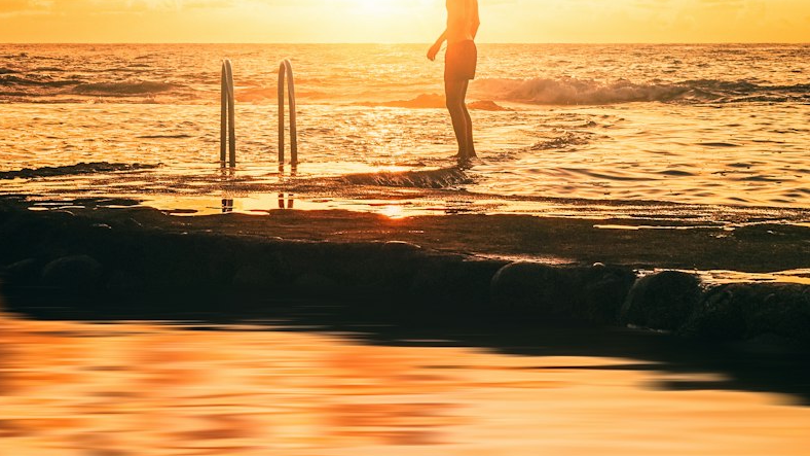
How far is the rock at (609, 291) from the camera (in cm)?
953.9
